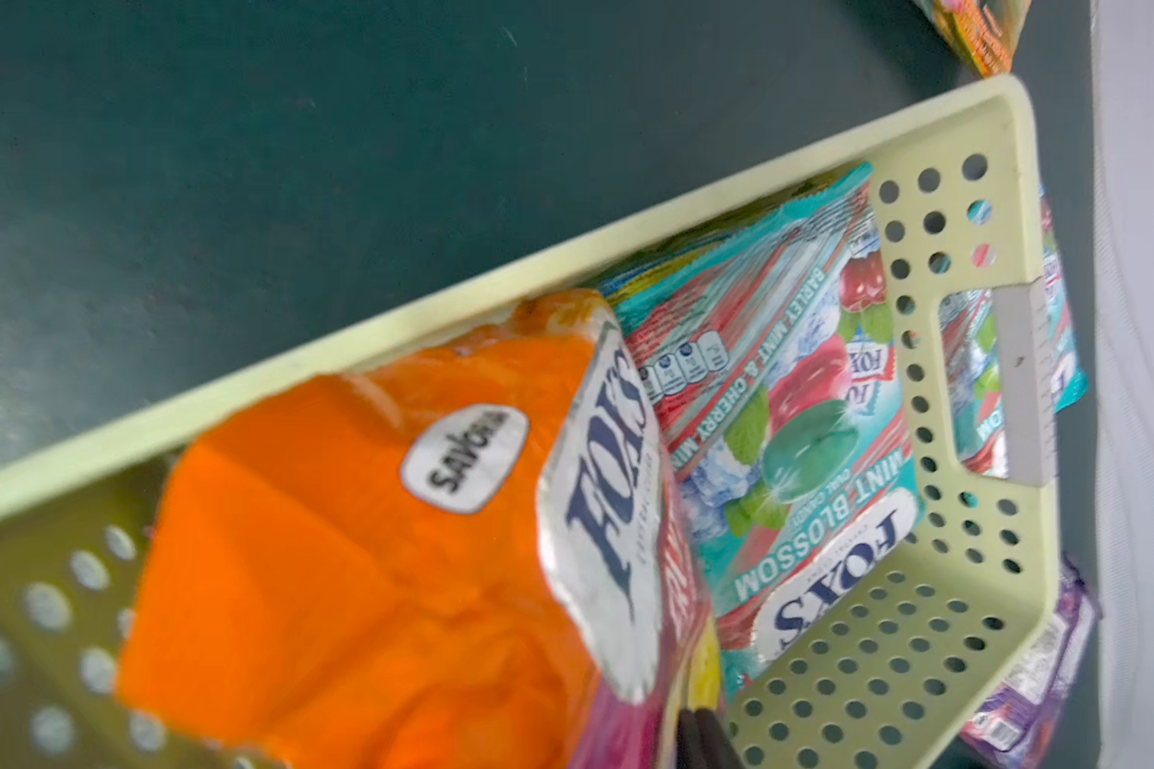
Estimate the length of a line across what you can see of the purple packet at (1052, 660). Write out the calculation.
Physical size ≈ 13.9 cm
Edges: (991, 764), (1090, 598)
Apparent size = √((1090 - 991)² + (764 - 598)²) = 193 px
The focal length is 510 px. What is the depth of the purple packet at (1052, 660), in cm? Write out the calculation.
Distance from the camera = focal length · physical size / apparent size = 510 · 13.9 / 193 = 36.7 cm
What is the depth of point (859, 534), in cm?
26.8
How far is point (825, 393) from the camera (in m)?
0.235
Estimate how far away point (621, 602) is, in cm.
8.1
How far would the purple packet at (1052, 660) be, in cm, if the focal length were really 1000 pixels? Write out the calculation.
Distance from the camera = focal length · physical size / apparent size = 1000 · 13.9 / 193 = 72.0 cm
